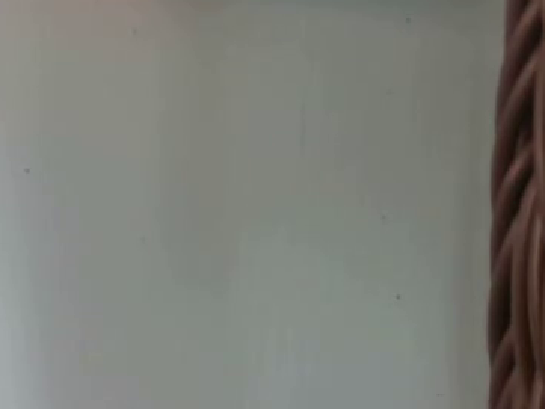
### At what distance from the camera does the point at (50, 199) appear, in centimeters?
20.4 centimeters

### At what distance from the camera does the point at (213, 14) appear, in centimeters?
21.2 centimeters

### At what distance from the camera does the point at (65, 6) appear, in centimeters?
20.0 centimeters

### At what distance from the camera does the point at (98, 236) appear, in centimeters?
20.9 centimeters

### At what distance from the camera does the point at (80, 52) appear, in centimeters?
20.2 centimeters

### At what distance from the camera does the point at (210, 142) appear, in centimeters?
21.6 centimeters

